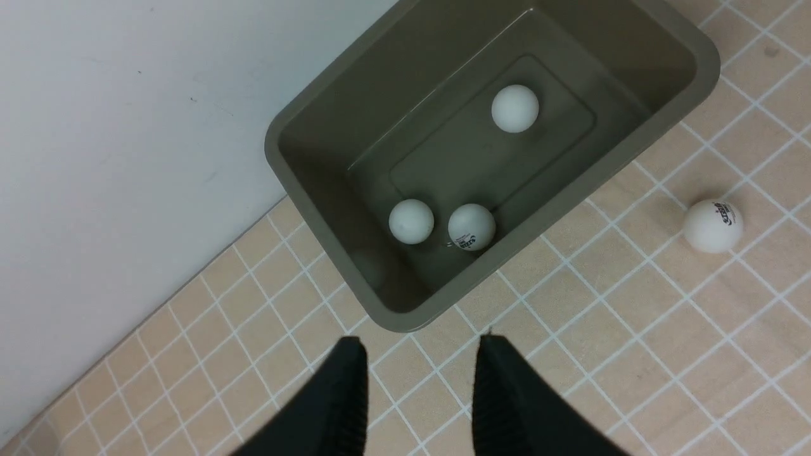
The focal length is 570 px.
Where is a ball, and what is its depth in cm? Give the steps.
Position in the image: (713, 220)
Opposite edges: (713, 199), (713, 253)
Span in the image = 253 - 199 = 54 px
True span ≈ 3.9 cm
Depth = focal length × true span / span in the image = 570 × 3.9 / 54 = 41.2 cm
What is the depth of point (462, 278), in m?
0.402
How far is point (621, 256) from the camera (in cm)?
46.2
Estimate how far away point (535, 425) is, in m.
0.082
